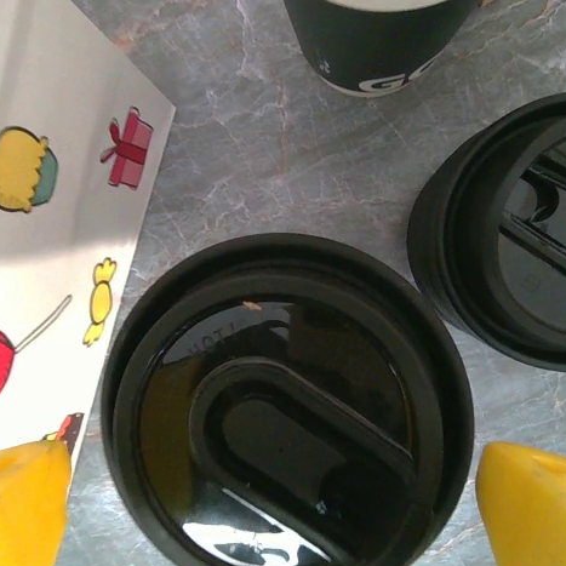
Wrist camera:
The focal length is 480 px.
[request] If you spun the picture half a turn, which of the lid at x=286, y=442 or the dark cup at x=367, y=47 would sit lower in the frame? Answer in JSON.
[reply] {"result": "the dark cup"}
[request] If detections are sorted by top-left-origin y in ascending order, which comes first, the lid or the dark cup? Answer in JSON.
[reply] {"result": "the dark cup"}
